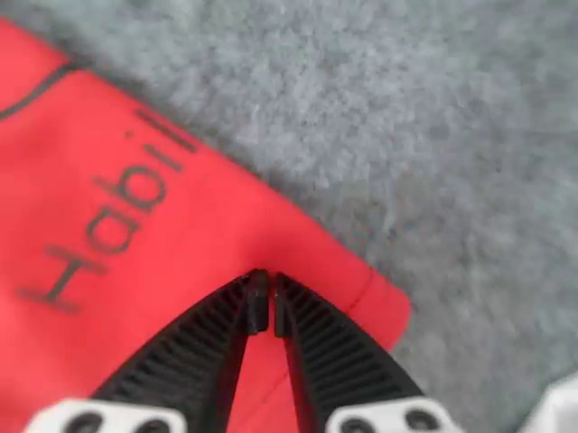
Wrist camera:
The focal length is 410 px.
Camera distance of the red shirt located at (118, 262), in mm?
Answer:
122 millimeters
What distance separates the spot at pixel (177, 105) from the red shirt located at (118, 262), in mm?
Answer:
49 millimeters
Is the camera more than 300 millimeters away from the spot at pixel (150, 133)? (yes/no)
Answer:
no
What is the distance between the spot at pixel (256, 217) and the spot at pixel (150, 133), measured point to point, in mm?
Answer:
38 millimeters
